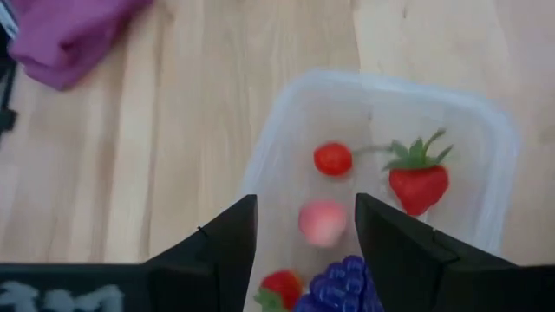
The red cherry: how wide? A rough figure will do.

25 millimetres

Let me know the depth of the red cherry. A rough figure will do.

180 millimetres

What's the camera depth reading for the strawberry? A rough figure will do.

154 millimetres

